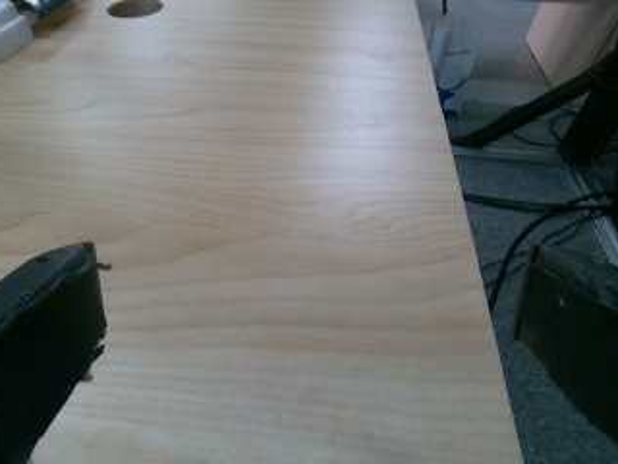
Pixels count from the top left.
* **camera depth of the point at column 532, row 161:** 125.8 cm
* **the point at column 385, row 89-the point at column 615, row 95 closer to camera:** The point at column 385, row 89
* **the point at column 597, row 231/the point at column 128, row 265 closer to camera:** The point at column 128, row 265
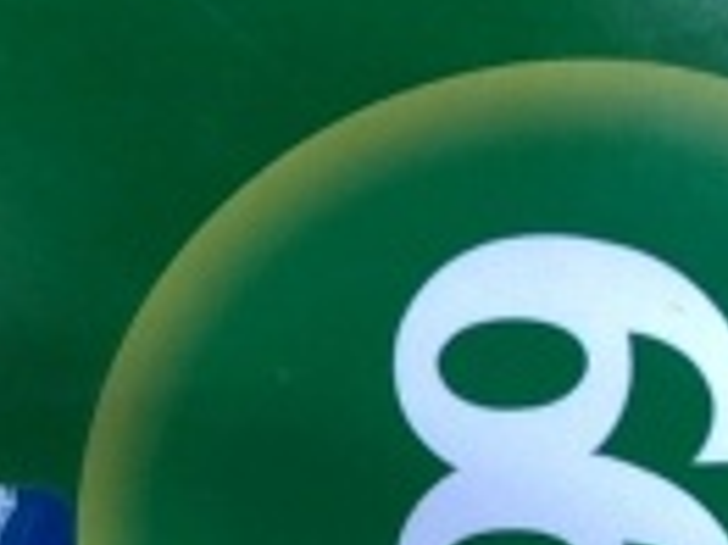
* **camera depth of the point at column 708, row 86:** 6.5 cm
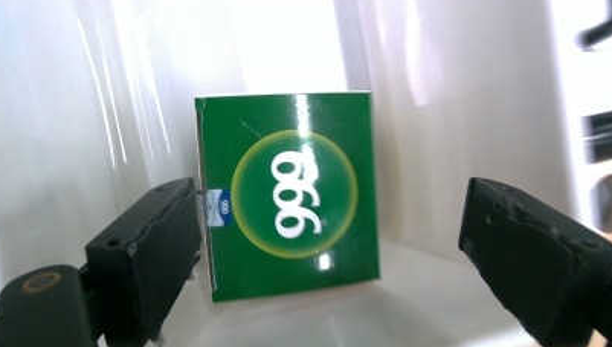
* **camera depth of the point at column 144, row 115:** 19.8 cm
